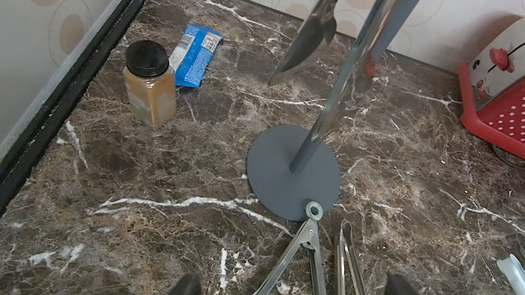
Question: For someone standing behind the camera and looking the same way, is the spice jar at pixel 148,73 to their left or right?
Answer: Left

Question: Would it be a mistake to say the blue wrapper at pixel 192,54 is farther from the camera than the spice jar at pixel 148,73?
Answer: No

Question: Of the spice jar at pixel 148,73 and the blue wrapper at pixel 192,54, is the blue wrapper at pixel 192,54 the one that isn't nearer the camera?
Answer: Yes

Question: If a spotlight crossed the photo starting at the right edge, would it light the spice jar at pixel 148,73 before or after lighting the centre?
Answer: After

